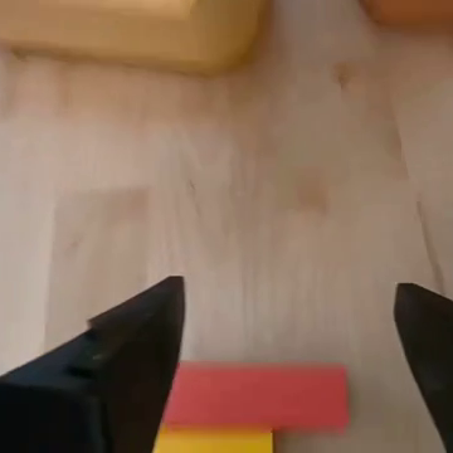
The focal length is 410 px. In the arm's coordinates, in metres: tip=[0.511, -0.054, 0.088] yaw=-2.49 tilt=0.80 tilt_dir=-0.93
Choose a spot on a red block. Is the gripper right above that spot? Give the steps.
Red block: pixel (258, 397)
Spot straight below the gripper: (285, 353)
Offset right in the image ≈ -0.012 m
Offset up in the image ≈ -0.019 m
Image right, in the arm's axes = (cos(yaw), sin(yaw)) = (cos(-2.49), sin(-2.49)) = (-0.795, -0.606)
Image up, in the arm's axes = (-sin(yaw), cos(yaw)) = (0.606, -0.795)
Move = offset right × image right + offset up × image up = -0.012 × (-0.795, -0.606) + (-0.019) × (0.606, -0.795) = (-0.002, 0.022) m
Target = tip + move = (0.511, -0.054) + (-0.002, 0.022) = (0.509, -0.032) m
Length of the move = √((-0.002)² + 0.022²) = 0.022 m
Lined up (within 0.02 m)? 0.022 ≥ 0.02, so no
